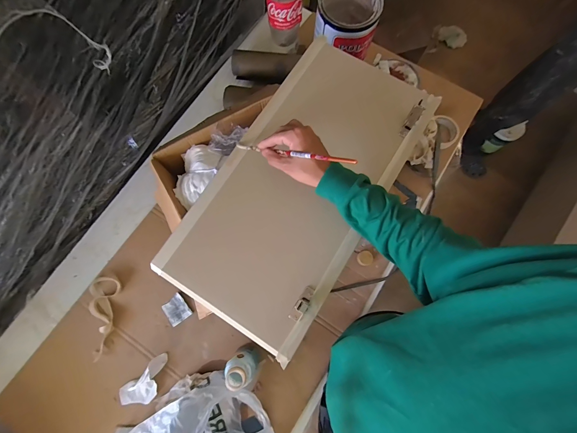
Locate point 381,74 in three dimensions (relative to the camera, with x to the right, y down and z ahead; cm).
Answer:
(18.9, -28.9, 55.5)

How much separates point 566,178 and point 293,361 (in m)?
1.626

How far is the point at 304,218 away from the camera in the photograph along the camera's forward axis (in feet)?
1.756

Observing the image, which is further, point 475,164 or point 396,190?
point 475,164

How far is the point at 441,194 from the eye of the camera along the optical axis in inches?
67.94

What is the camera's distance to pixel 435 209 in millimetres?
1732

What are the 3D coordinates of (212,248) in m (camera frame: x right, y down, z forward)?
(-0.140, 0.060, 0.501)

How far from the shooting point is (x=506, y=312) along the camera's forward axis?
22.2 cm

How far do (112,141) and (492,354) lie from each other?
0.822m

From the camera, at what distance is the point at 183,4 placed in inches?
23.48

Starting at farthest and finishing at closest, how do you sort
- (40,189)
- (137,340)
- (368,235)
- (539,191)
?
(539,191)
(137,340)
(40,189)
(368,235)

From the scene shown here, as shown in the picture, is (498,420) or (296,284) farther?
(296,284)

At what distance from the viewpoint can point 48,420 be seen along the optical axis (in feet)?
2.098

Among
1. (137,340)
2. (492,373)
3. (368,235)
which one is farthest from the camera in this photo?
(137,340)

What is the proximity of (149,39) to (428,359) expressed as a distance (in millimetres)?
742

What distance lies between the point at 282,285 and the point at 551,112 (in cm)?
151.6

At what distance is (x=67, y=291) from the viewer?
725 mm

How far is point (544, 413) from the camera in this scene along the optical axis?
16.6 centimetres

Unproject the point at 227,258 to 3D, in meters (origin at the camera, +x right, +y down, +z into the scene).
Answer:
(-0.113, 0.078, 0.505)

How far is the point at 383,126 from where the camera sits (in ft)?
1.836

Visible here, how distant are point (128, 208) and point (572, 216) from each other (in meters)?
2.032

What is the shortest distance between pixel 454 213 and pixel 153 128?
1.786 m

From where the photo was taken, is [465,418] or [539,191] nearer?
[465,418]
